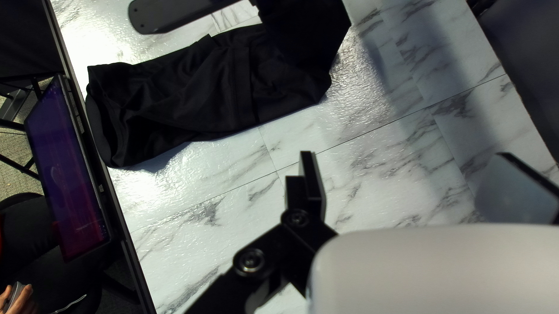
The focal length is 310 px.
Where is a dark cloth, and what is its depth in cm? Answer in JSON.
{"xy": [195, 95], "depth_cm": 57.7}
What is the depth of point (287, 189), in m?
0.130
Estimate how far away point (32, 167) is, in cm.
147.0
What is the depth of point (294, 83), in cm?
58.4
